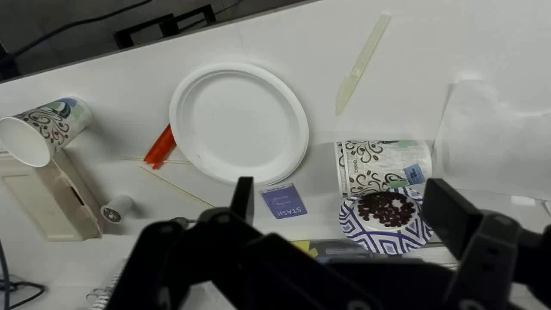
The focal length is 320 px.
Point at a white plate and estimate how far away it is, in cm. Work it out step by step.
Position in the image: (241, 122)
Edge pixels: (172, 133), (306, 116)
Size in pixels = √((306 − 172)² + (133 − 116)²) = 135 px
Actual size ≈ 22.1 cm
Depth = focal length × actual size ÷ size in pixels = 320 × 22.1 ÷ 135 = 52.4 cm
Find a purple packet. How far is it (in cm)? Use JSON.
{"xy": [284, 201], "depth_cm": 58.0}
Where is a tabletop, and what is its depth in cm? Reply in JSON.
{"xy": [318, 47], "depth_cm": 42.7}
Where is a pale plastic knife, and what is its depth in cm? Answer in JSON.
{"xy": [361, 67], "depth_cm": 42.9}
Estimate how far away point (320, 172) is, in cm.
53.6
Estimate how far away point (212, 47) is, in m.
0.457
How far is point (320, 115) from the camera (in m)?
0.480
